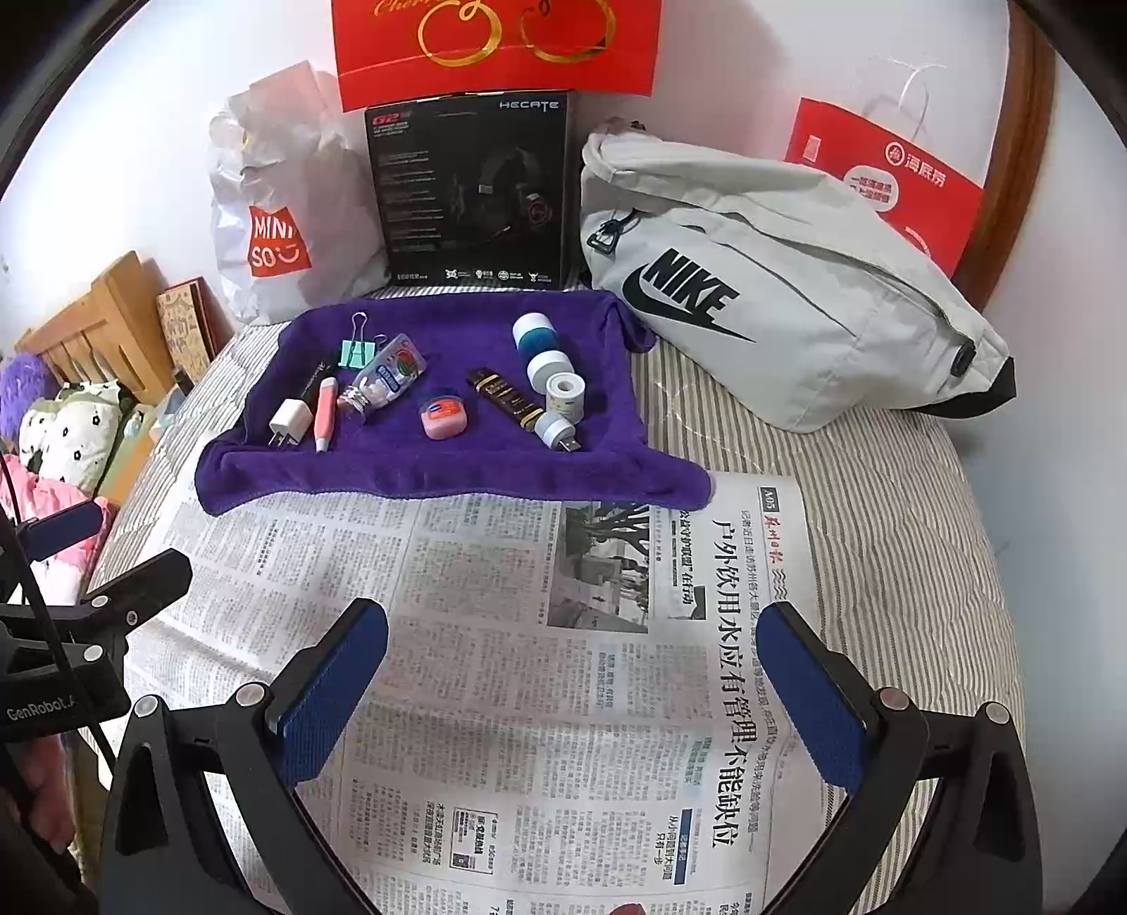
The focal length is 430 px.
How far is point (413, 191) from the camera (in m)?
0.364
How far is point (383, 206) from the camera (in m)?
0.376
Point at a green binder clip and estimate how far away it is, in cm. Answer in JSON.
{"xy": [356, 349], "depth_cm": 36.2}
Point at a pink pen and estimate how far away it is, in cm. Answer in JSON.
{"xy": [325, 412], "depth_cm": 32.0}
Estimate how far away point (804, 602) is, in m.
0.248
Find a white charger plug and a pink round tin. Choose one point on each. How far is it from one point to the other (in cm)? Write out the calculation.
White charger plug: pixel (289, 423), depth ≈ 29.6 cm
Pink round tin: pixel (442, 416), depth ≈ 30.8 cm
Offset across the image ≈ 13.4 cm
Depth offset = 30.8 - 29.6 = 1.2 cm
Straight-line distance = √(offset across the image² + depth offset²) = √(13.4² + 1.2²) = 13.5 cm
